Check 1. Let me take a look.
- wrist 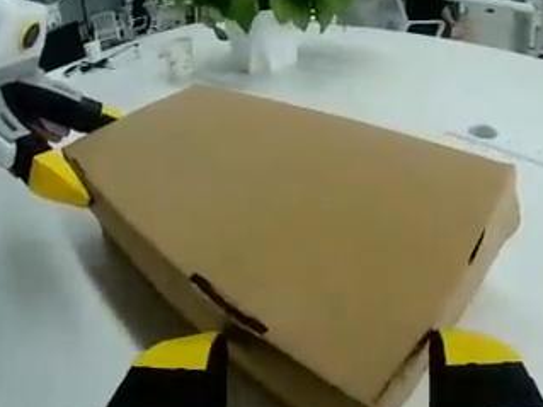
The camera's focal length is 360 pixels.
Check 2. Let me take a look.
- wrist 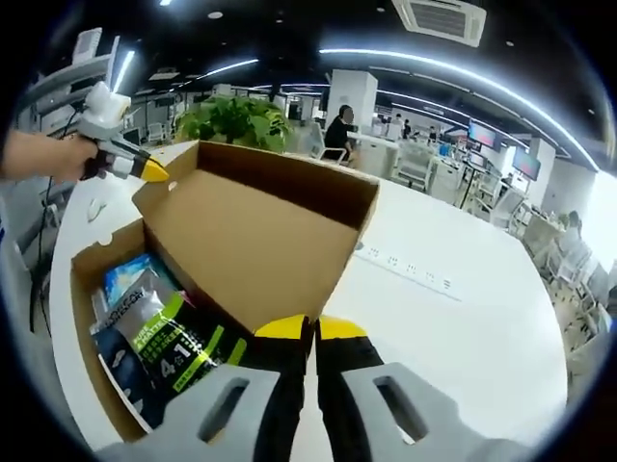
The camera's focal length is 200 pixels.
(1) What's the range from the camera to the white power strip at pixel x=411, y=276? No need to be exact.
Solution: 0.34 metres
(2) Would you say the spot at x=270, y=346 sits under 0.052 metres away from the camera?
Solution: no
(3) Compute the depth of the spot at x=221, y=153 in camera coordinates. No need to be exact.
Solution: 0.27 metres
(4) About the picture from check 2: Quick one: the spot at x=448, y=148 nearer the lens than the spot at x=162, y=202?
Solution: no
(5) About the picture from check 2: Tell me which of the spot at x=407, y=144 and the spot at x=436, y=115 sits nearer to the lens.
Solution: the spot at x=407, y=144
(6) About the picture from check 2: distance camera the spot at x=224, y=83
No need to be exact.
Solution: 4.70 metres
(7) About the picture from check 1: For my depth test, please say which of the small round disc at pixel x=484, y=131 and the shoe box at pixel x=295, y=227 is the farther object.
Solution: the small round disc
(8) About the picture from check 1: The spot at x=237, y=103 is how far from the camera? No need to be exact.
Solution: 0.26 metres
